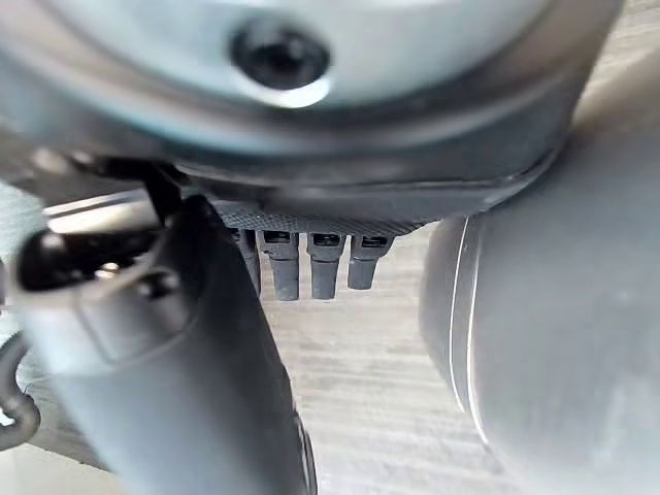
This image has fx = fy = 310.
depth of the spot at pixel (586,364)
7.9 cm
Using depth, how far is the spot at pixel (39,293) from the spot at pixel (235,325)?
3.0 cm
Is the spot at pixel (39,293) nearer the camera than the spot at pixel (424,209), or is it the reverse?
The spot at pixel (39,293)
Camera distance of the spot at pixel (279,201)?
7.3 cm
Please tell me whether the spot at pixel (526,353) or the spot at pixel (649,397) is farther from the camera.
The spot at pixel (526,353)
